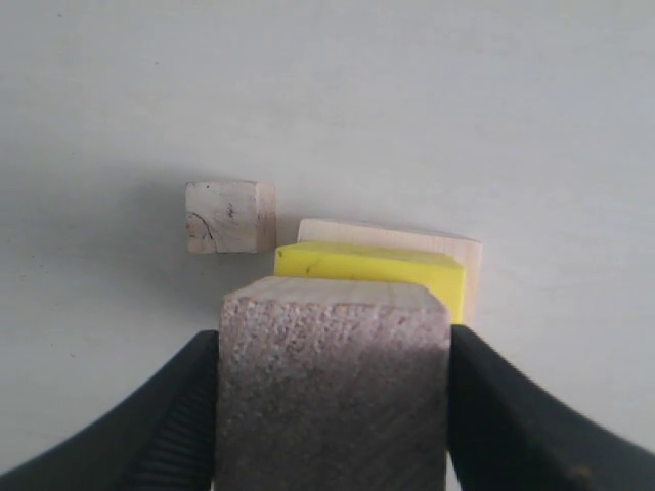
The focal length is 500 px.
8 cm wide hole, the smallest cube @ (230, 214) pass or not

Yes.

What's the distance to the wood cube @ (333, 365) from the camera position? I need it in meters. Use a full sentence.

The wood cube @ (333, 365) lies at roughly 0.103 m from the camera.

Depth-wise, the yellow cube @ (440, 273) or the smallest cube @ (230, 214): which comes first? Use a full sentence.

Of the two, the yellow cube @ (440, 273) and the smallest cube @ (230, 214), the one nearest the camera is the yellow cube.

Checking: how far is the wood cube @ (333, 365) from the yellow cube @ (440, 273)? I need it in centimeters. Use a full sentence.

The segment joining the wood cube @ (333, 365) and the yellow cube @ (440, 273) has a length of 6.2 cm.

